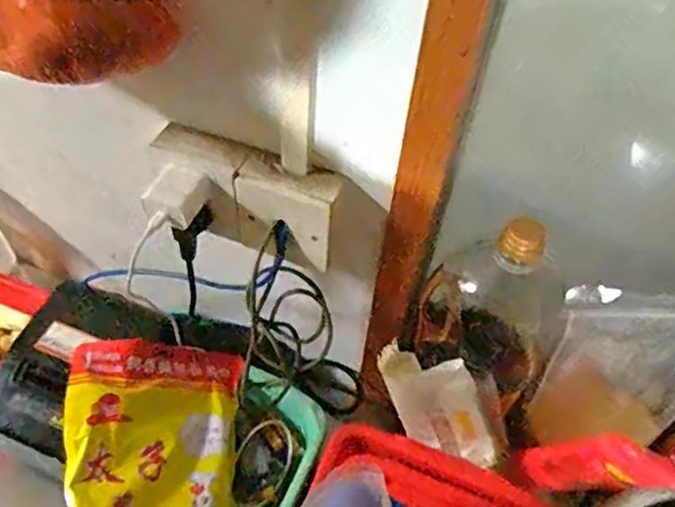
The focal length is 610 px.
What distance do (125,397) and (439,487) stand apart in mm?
318

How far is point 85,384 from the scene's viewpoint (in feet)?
1.93

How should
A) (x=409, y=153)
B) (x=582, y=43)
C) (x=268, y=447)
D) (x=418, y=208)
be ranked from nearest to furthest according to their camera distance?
1. (x=409, y=153)
2. (x=418, y=208)
3. (x=268, y=447)
4. (x=582, y=43)

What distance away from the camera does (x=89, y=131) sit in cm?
68.8

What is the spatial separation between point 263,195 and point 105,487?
31.0 cm

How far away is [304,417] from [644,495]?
319mm

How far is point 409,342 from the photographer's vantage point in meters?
0.57

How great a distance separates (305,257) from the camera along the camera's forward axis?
0.54 meters

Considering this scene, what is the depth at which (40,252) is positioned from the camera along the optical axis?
83.2 cm

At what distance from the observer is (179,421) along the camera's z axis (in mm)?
615

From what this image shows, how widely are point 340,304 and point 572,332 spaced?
22.5 centimetres

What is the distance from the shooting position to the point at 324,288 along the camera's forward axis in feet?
2.05

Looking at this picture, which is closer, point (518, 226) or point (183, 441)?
point (518, 226)

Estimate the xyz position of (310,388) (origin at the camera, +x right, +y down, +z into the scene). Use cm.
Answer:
(-3.3, 15.8, 72.4)

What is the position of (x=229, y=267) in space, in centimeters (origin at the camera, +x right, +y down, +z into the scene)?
(-14.6, 1.9, 81.7)

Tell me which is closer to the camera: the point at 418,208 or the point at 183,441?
the point at 418,208

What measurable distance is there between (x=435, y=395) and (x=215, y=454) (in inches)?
9.05

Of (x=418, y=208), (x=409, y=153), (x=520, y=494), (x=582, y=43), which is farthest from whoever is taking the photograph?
(x=582, y=43)

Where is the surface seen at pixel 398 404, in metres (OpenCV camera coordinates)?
(0.057, 0.142, 0.585)

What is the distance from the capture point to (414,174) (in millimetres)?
491

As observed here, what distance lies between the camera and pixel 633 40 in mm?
842

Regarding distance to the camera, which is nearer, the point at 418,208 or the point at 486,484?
the point at 418,208

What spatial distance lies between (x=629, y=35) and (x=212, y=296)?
2.105ft
